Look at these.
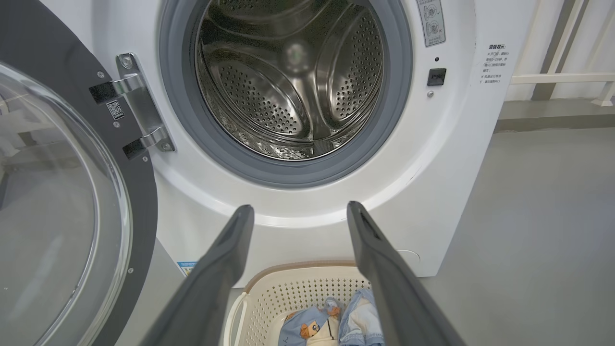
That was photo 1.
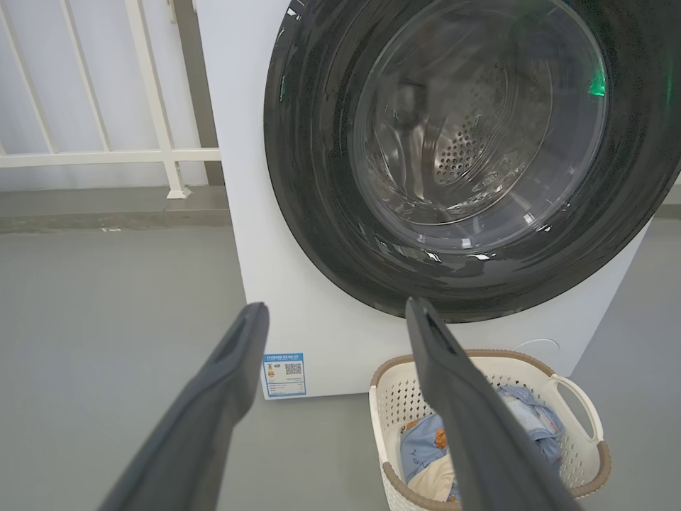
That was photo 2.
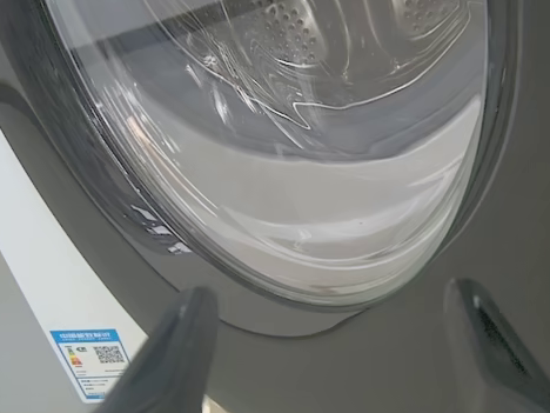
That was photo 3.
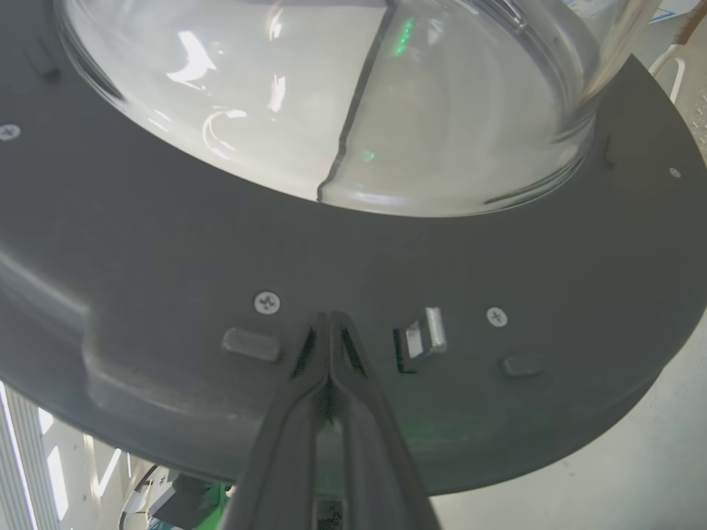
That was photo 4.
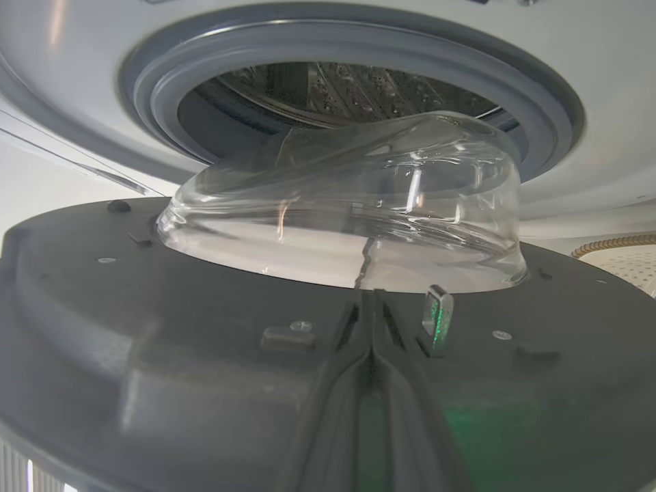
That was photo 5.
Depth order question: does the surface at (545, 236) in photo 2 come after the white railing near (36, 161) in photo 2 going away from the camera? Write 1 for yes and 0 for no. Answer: 0
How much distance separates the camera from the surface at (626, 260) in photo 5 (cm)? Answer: 38.8 cm.
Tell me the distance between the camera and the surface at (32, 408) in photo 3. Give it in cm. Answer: 66.3 cm.
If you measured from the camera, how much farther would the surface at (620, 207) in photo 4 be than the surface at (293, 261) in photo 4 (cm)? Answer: 5.7 cm.
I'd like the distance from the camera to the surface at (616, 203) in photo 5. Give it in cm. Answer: 28.7 cm.
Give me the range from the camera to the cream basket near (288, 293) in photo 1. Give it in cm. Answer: 47.3 cm.
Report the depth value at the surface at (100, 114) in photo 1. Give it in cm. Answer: 23.9 cm.
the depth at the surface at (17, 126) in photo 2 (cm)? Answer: 105.7 cm.
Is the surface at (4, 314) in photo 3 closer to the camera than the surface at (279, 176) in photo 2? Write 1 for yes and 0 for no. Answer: 0
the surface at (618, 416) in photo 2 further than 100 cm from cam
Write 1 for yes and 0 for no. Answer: 0
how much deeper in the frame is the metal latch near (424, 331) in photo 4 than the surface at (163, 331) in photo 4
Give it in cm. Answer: 2.4 cm.
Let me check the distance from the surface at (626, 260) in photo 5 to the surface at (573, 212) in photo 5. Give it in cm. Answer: 12.5 cm.
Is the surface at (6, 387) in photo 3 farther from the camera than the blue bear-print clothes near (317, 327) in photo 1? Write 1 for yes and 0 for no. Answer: 1
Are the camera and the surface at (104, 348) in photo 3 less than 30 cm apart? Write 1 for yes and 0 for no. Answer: 0
